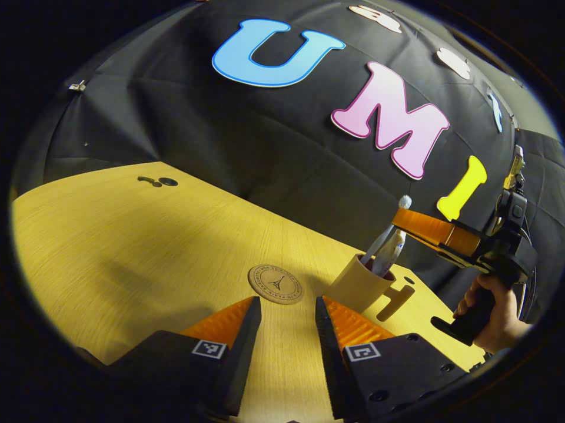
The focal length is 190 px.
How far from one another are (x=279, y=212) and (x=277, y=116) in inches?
12.35

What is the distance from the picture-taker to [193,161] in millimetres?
498

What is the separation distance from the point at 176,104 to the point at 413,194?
78.5 cm

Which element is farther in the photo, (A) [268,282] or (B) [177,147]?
(B) [177,147]

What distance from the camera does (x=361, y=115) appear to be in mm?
405

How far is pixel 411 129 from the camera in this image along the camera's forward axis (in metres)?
0.41

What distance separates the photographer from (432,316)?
0.30 metres

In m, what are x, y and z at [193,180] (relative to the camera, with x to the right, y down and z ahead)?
(-0.260, -0.105, 0.503)

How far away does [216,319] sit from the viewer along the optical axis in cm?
10.0

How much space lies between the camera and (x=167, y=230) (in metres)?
0.25

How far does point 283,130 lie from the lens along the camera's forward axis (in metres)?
0.44

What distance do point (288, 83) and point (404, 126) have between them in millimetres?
349

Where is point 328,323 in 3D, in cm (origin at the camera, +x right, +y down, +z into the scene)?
(2.8, 8.0, 9.7)

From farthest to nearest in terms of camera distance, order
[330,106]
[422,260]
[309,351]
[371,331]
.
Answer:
[422,260]
[330,106]
[309,351]
[371,331]

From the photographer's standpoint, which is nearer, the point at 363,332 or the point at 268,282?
the point at 363,332

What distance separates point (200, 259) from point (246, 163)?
1.140ft

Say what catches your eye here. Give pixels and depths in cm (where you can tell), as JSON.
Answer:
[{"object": "wooden desktop", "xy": [122, 246]}, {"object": "beige cup", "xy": [355, 286], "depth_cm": 22.3}, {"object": "toothpaste tube", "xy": [392, 254], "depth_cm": 21.4}, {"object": "round cork coaster", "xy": [275, 284], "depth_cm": 25.4}]

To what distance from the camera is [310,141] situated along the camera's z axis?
452 mm
